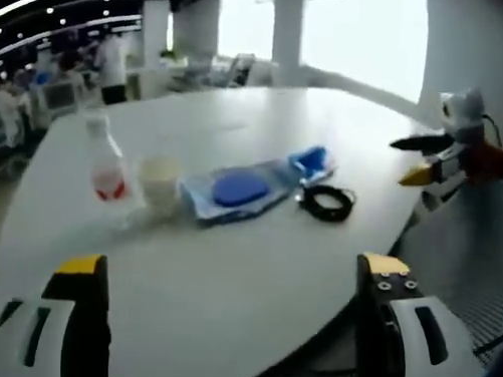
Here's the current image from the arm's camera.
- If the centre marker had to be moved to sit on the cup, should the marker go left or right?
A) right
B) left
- B
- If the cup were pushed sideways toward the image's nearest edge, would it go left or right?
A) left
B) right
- A
